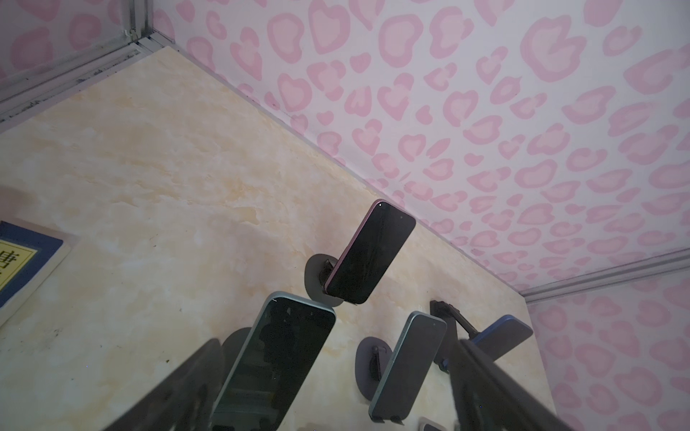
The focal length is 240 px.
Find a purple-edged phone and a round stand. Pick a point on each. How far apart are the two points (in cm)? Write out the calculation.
Purple-edged phone: pixel (386, 226), depth ≈ 31.7 cm
Round stand: pixel (317, 268), depth ≈ 40.3 cm
Offset across the image ≈ 12.0 cm
Depth offset = 40.3 − 31.7 = 8.6 cm
Straight-line distance = √(offset across the image² + depth offset²) = √(12.0² + 8.6²) = 14.8 cm
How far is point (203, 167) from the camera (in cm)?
37.5
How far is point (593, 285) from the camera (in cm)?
66.3
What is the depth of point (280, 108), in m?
0.53
